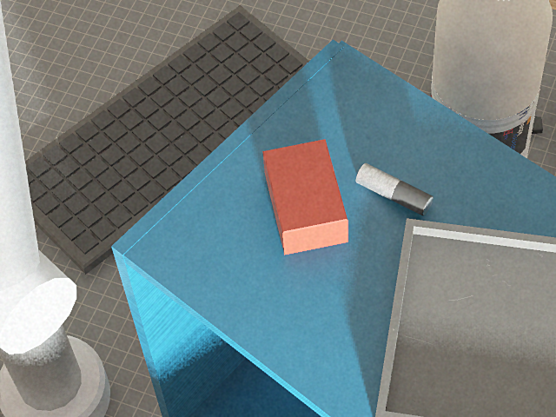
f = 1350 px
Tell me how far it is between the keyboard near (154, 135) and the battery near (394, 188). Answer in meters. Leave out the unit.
0.443
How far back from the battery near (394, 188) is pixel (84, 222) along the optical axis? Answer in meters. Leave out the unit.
0.344
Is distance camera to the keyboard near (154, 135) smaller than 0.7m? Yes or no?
No.
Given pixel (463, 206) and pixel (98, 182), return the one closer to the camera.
pixel (463, 206)
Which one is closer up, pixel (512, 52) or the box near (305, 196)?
box near (305, 196)
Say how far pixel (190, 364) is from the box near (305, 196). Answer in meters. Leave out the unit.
0.255
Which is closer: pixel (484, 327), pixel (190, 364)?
pixel (484, 327)
